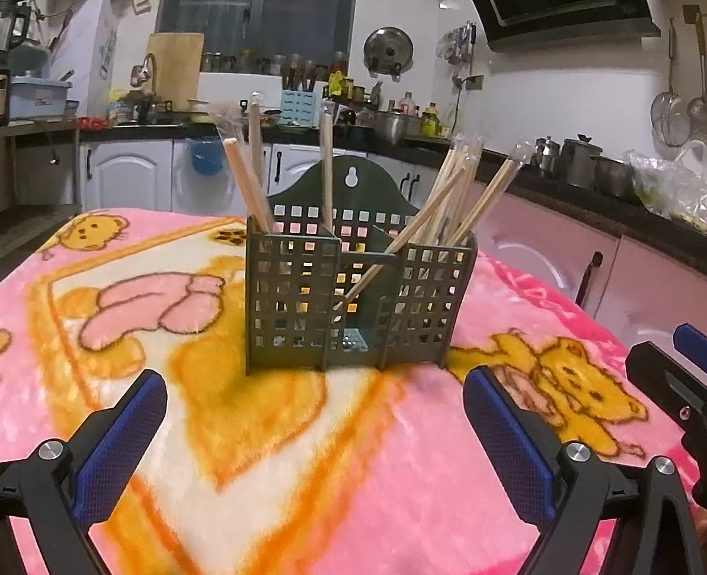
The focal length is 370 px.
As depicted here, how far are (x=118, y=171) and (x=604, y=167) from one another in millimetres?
1618

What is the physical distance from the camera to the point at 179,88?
156.4 centimetres

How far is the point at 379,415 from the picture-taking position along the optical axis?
24.7 centimetres

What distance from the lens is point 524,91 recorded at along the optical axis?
4.195 ft

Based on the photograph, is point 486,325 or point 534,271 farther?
point 534,271

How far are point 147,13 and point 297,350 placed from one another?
2162 mm

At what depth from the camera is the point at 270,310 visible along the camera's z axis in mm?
253

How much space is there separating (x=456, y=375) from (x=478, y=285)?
25.0 cm

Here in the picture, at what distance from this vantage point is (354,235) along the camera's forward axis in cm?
32.3

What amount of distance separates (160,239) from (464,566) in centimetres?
55.4

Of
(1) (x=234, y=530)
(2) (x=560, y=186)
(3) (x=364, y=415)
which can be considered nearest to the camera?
(1) (x=234, y=530)

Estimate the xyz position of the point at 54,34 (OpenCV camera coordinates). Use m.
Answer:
(-1.384, -1.222, 0.967)

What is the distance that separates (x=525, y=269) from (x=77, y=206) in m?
1.594

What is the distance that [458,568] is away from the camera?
14.0 cm

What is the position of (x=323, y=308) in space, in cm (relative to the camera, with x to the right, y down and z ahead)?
(-2.1, 1.5, 26.5)

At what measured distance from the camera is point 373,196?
316 millimetres

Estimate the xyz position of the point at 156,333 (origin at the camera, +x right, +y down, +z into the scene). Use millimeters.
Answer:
(-170, 41, 284)

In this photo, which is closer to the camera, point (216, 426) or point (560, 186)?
point (216, 426)

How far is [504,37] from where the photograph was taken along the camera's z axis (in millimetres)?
1214

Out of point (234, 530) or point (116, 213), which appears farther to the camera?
point (116, 213)

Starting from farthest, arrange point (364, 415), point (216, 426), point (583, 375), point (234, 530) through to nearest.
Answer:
1. point (583, 375)
2. point (364, 415)
3. point (216, 426)
4. point (234, 530)

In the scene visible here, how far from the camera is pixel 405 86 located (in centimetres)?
191.8

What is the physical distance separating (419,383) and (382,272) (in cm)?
9.7
